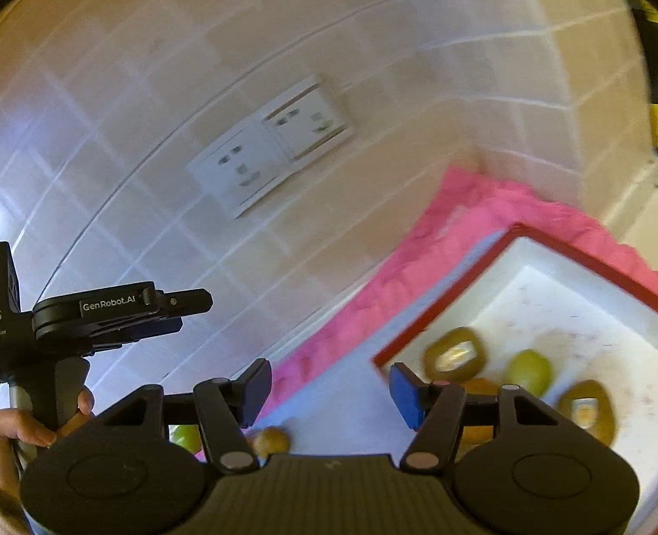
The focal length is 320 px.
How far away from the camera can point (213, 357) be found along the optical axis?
42.6 centimetres

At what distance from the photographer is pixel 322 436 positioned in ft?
1.085

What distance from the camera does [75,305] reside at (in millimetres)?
137

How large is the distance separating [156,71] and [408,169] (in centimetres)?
33.0

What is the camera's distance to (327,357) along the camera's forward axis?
0.414 meters

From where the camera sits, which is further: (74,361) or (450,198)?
(450,198)

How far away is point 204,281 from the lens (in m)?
0.375

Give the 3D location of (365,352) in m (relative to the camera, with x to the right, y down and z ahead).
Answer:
(0.045, 0.106, 0.384)

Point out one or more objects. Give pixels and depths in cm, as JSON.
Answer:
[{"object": "red-rimmed box", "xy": [440, 313], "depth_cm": 30.7}, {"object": "small brown fruit", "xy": [270, 440], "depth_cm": 33.0}]

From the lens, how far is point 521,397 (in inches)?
2.85

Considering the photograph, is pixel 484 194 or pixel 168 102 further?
pixel 484 194

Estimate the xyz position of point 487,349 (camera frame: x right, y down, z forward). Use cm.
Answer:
(16.6, 8.3, 29.3)

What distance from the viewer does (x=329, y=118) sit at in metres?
0.331

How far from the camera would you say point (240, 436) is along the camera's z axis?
62mm

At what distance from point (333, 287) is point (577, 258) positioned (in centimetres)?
31.1

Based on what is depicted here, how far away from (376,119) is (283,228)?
17.6 cm

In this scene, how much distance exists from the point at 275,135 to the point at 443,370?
29.3 cm

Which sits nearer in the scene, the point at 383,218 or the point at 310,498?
the point at 310,498
